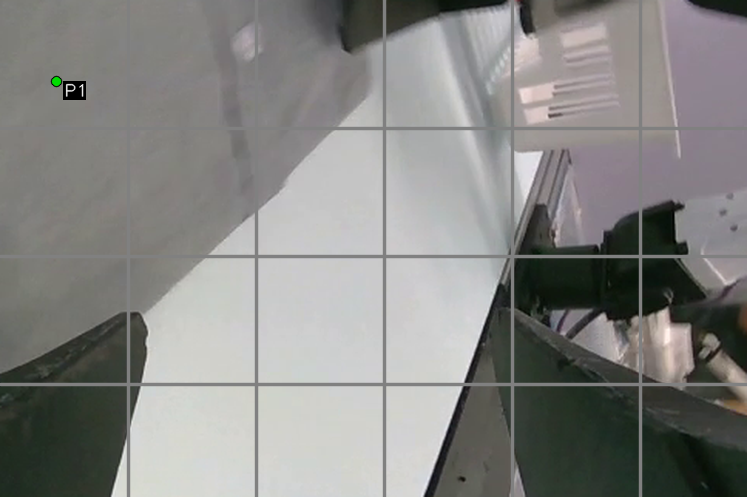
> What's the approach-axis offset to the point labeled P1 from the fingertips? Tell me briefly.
59 mm from the fingertips.
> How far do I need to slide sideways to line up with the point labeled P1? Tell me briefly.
Close to 71 mm to the left.
